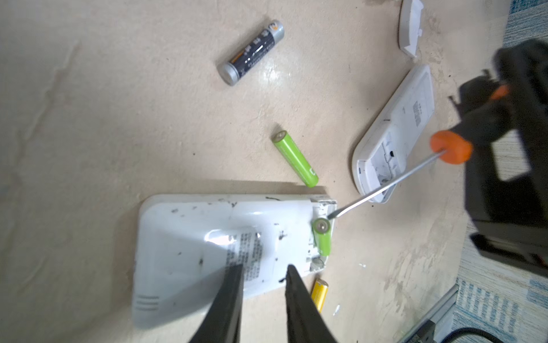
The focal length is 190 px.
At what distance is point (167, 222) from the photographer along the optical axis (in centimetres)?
7.7

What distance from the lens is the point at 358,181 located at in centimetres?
16.7

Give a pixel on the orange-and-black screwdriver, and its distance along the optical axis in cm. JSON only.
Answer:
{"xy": [451, 146], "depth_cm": 10.9}

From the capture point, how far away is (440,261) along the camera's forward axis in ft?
1.301

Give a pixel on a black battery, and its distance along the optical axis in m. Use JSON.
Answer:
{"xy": [251, 51], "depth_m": 0.094}

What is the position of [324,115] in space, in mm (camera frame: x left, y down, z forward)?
(-36, -39, 144)

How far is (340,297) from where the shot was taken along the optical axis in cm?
19.4

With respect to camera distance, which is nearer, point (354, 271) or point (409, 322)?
point (354, 271)

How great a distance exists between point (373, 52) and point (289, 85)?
102mm

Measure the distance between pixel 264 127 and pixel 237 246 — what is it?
0.209 ft

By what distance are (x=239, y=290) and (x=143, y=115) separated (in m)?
0.084

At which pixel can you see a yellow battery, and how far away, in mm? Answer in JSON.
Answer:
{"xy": [320, 292], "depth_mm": 159}

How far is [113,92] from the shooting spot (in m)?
0.071

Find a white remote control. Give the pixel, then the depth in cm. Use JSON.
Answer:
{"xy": [207, 237], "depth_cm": 8.6}

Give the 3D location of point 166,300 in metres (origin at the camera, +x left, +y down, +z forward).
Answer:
(0.045, 0.051, 0.079)

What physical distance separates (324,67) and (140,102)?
0.117 m

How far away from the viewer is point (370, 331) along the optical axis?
24.7 centimetres

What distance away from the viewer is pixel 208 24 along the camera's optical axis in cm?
8.8

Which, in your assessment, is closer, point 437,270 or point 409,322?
point 409,322

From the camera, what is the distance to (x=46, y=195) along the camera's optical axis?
0.212 feet

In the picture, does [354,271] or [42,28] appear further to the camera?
[354,271]
